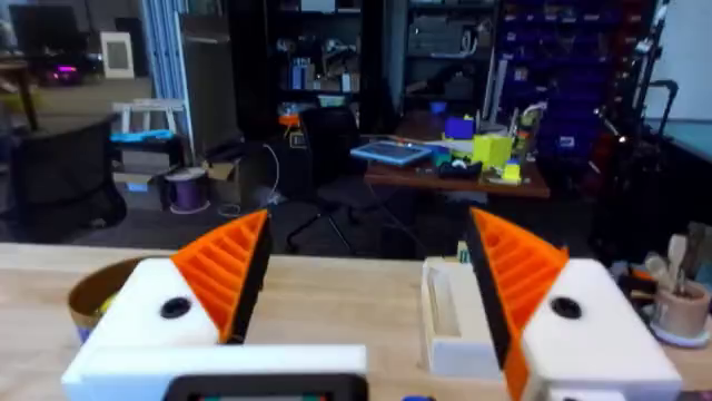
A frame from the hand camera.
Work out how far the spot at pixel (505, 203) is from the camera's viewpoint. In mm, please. 3365 mm.
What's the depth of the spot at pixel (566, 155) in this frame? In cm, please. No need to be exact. 385 cm.
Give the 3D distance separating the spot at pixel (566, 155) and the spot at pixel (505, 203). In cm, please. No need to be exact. 100 cm.
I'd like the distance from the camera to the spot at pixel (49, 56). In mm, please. 4131 mm.
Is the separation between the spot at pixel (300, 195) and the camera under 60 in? No.
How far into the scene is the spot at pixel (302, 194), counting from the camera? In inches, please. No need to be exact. 132 in.
